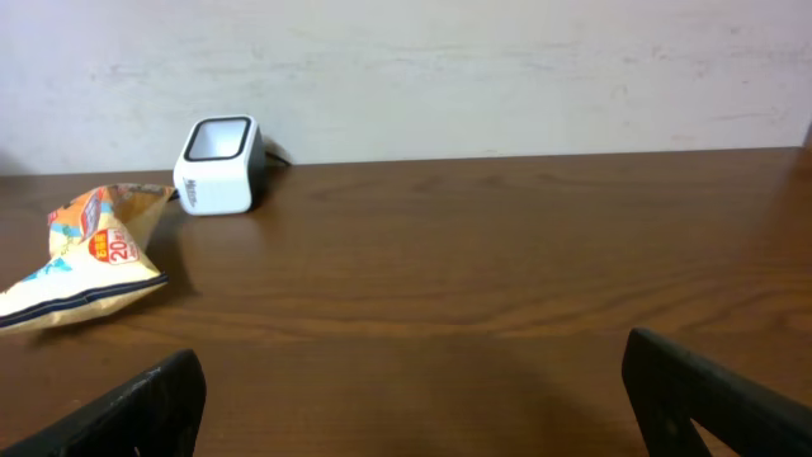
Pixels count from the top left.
Question: Along the approach direction, how far must the gripper still advance to reach the white barcode scanner, in centimetres?
Answer: 37.8 cm

Question: Camera view: the white barcode scanner left or right of the gripper?
Answer: left

